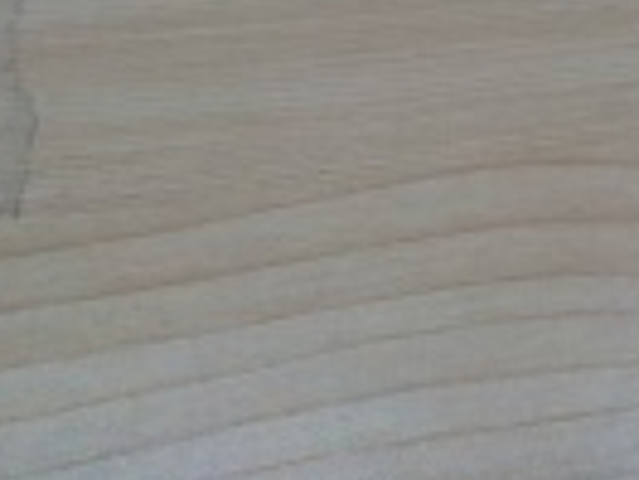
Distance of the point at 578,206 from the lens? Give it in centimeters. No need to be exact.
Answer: 17
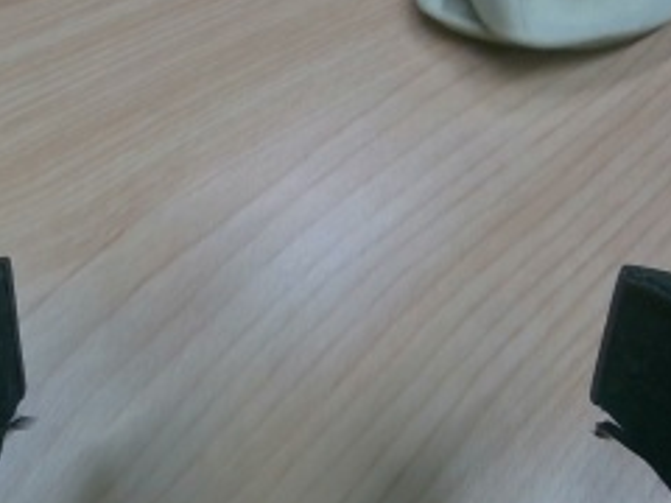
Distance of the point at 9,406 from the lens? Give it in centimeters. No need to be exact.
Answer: 8
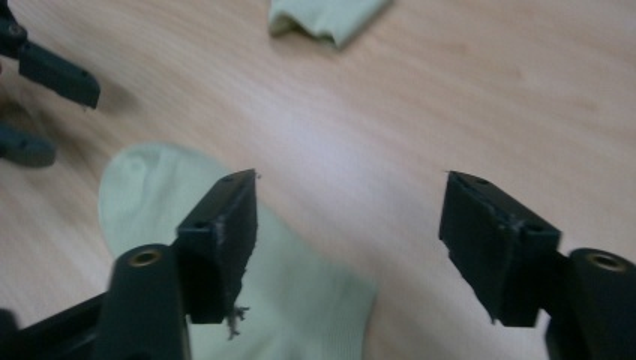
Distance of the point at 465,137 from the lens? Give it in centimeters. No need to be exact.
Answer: 20
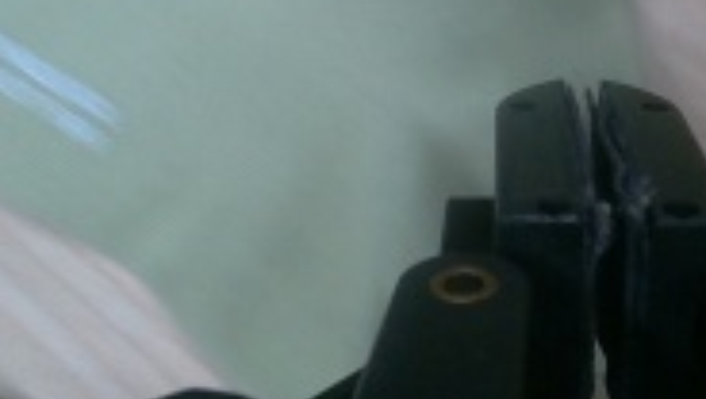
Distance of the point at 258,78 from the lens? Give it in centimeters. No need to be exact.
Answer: 13
